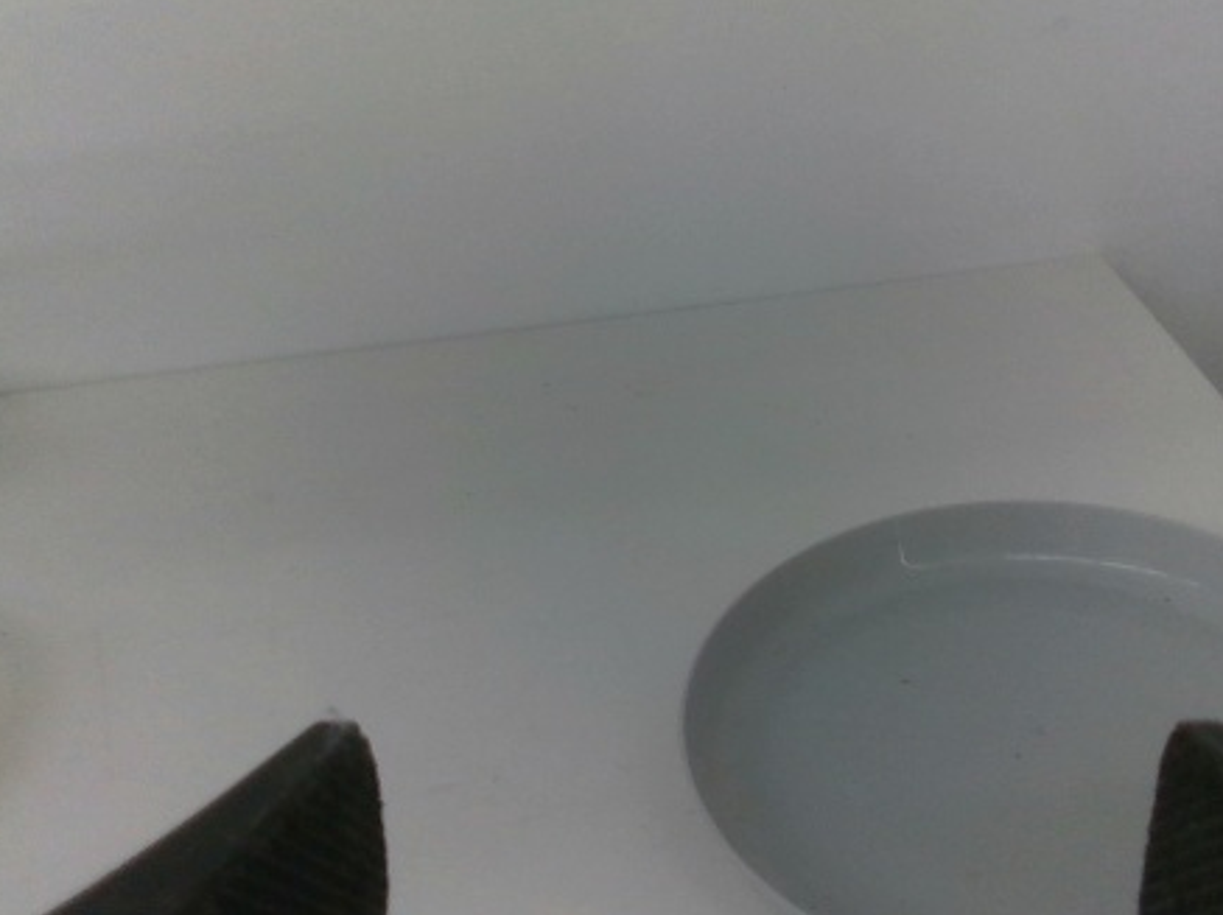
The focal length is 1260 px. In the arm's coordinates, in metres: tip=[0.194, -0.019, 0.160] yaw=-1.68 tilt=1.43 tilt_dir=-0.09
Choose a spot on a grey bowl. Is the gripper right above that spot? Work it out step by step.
Grey bowl: at (1064, 709)
Going straight down, the gripper lands: below the image
Gap right in the image ~ 0.081 m
Gap up in the image ~ 0.201 m
Image right, in the arm's axes = (cos(yaw), sin(yaw)) = (cos(-1.68), sin(-1.68)) = (-0.109, -0.994)
Image up, in the arm's axes = (-sin(yaw), cos(yaw)) = (0.994, -0.109)
Move = gap right * image right + gap up * image up = 0.081 * (-0.109, -0.994) + 0.201 * (0.994, -0.109) = (0.191, -0.102) m
Goal = tip + move = (0.194, -0.019) + (0.191, -0.102) = (0.385, -0.121) m
Distance to move = sqrt(0.191**2 + (-0.102)**2) = 0.217 m
Lined up (within 0.02 m)? 0.217 >= 0.02, so no
